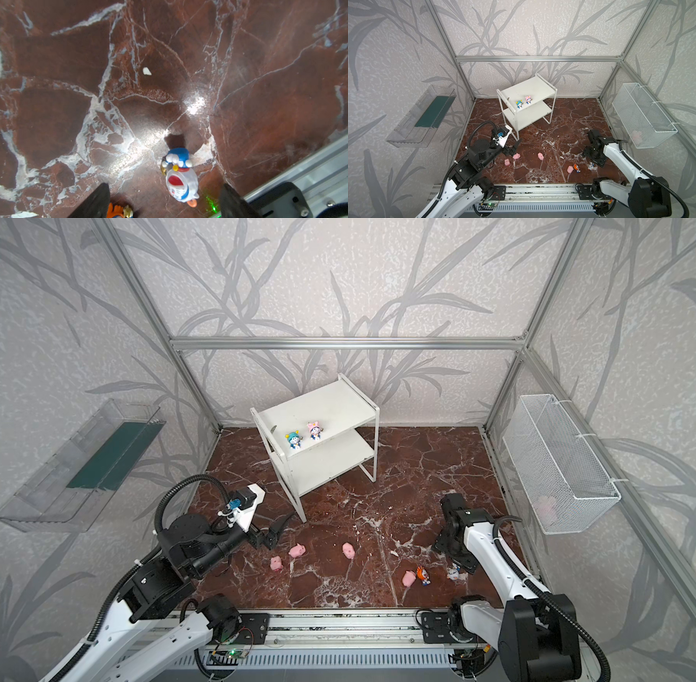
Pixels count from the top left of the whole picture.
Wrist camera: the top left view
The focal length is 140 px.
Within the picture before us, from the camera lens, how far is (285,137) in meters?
0.155

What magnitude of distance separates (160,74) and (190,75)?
1.00 inches

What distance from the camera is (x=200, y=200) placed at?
0.547 feet

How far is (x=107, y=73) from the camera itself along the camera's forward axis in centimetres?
10.8

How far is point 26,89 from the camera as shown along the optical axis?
0.102m

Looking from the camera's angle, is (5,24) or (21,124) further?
(21,124)

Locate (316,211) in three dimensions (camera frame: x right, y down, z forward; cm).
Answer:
(18.1, 12.2, 19.1)

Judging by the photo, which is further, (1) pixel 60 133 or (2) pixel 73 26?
(1) pixel 60 133

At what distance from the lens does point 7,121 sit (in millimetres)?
107

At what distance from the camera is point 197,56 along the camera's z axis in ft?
0.380

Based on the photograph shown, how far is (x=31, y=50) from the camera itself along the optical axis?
0.312 feet

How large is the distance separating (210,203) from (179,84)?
14.1cm

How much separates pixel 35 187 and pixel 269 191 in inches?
10.20

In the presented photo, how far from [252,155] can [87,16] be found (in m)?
0.193

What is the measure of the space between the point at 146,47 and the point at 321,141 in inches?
8.01

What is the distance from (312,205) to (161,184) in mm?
196

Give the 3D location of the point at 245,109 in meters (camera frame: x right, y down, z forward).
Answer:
(0.067, 0.000, 0.138)

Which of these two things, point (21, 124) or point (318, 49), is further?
point (318, 49)

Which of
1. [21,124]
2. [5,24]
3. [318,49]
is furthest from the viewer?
[318,49]

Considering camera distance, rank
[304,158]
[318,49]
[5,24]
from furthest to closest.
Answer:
[304,158]
[318,49]
[5,24]

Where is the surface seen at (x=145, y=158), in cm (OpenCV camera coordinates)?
(-2.9, 4.7, 13.8)

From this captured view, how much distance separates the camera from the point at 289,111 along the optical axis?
0.145m

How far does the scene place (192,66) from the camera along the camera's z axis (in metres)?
0.117
